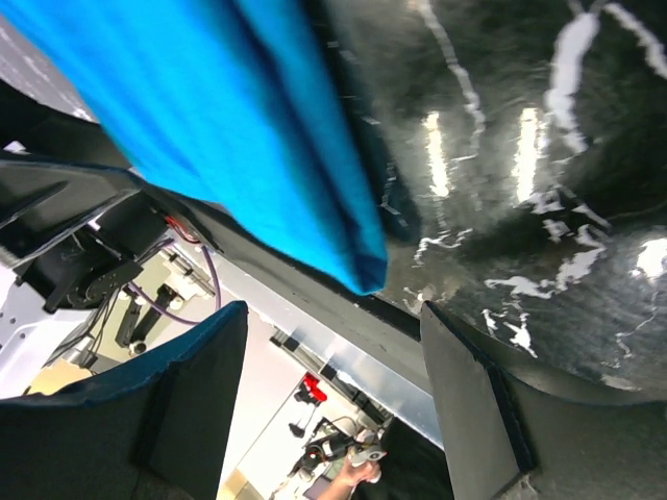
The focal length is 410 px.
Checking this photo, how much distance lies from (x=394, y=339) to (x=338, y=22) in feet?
0.74

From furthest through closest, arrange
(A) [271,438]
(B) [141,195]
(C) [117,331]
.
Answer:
(A) [271,438] → (C) [117,331] → (B) [141,195]

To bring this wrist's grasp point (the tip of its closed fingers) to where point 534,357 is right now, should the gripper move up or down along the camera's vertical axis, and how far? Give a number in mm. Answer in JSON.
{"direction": "down", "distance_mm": 22}

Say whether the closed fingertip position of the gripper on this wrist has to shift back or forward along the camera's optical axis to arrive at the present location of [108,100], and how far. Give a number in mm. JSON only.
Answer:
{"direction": "forward", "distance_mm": 23}

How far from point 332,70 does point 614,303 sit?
0.09 metres

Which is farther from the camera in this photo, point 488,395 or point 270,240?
point 270,240

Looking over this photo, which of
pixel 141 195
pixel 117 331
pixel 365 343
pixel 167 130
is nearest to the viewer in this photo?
pixel 167 130

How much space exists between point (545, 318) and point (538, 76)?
0.09 metres

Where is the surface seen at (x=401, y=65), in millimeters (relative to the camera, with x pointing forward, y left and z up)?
(86, -14, 40)

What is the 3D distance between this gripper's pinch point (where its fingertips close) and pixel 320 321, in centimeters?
26.5

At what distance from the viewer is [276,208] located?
5.76 inches

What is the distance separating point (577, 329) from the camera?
0.409ft

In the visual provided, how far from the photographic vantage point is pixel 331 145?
11.6 cm

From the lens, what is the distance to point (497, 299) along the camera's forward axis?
0.14 meters

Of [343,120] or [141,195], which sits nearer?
[343,120]

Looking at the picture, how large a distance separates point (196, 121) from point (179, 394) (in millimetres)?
90

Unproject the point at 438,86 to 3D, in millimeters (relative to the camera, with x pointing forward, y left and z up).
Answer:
(85, -21, 35)

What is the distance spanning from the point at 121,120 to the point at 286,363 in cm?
248.4

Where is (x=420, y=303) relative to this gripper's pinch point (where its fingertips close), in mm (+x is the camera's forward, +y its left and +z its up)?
(49, -42, -4)

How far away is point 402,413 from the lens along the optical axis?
0.63 meters

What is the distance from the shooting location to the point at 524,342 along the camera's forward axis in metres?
0.16

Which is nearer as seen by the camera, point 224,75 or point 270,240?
point 224,75

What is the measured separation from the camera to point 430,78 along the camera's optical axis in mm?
84

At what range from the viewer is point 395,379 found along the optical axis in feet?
1.35

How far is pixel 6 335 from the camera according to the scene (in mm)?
401

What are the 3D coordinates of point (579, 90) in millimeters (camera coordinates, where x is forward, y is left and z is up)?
(66, -40, 27)

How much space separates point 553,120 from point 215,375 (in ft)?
0.32
